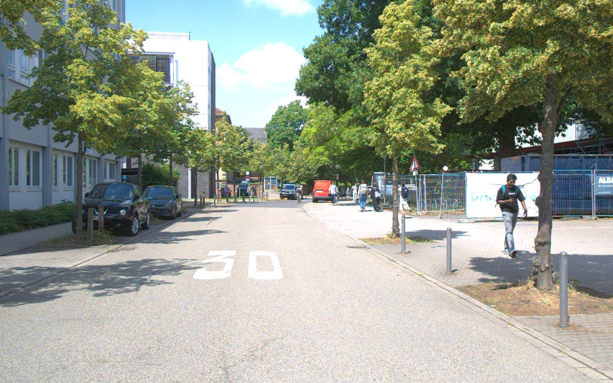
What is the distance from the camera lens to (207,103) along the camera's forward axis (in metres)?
64.3

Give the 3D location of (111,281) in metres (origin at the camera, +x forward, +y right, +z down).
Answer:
(9.08, -3.14, 1.39)

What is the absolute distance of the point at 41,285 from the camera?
29.4ft

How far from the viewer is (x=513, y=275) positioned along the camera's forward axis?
954 cm

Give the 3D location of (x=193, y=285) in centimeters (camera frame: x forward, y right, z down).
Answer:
(850, -172, 136)

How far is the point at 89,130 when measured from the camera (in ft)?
45.1

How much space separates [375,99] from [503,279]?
7.18 metres

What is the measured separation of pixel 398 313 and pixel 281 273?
3503 mm

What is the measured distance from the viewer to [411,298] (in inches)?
307

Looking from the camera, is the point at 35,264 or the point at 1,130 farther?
the point at 1,130

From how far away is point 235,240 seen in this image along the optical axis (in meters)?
15.5

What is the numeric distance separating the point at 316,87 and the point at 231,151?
14.1m

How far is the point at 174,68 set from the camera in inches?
2503

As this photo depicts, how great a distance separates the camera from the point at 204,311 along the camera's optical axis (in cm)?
683

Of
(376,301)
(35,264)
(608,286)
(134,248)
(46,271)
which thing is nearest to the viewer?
(376,301)

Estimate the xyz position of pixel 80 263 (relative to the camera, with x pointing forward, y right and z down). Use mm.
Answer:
(11539, -4619, 1406)

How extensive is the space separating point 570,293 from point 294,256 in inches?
237

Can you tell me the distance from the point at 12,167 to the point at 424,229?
1641cm

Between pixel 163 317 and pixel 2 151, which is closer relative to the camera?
pixel 163 317

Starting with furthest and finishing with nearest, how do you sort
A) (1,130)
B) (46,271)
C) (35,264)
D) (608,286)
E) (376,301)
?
1. (1,130)
2. (35,264)
3. (46,271)
4. (608,286)
5. (376,301)

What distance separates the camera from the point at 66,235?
673 inches

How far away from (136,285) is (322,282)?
9.43 ft
